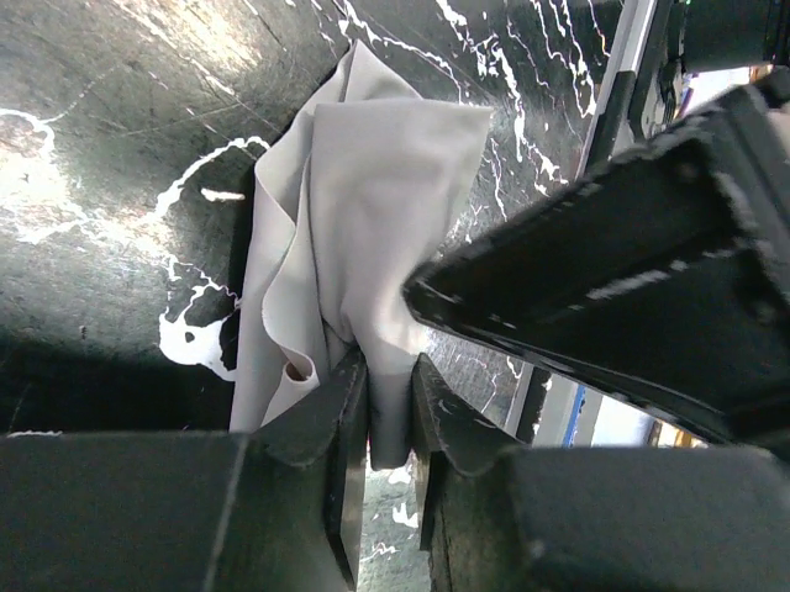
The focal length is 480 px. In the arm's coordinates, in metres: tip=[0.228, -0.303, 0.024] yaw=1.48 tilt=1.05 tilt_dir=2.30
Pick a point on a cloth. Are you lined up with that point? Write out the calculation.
Cloth: pixel (363, 185)
Where the gripper would land if it went straight down: (355, 353)
Error right in the image ≈ -0.018 m
Error up in the image ≈ 0.053 m
Image right, in the arm's axes = (cos(yaw), sin(yaw)) = (cos(1.48), sin(1.48)) = (0.091, 0.996)
Image up, in the arm's axes = (-sin(yaw), cos(yaw)) = (-0.996, 0.091)
Move = error right × image right + error up × image up = -0.018 × (0.091, 0.996) + 0.053 × (-0.996, 0.091) = (-0.054, -0.013) m
New position = tip + move = (0.228, -0.303) + (-0.054, -0.013) = (0.174, -0.316) m
Length of the move = √((-0.054)² + (-0.013)²) = 0.056 m
Lined up (within 0.02 m)? 0.056 ≥ 0.02, so no
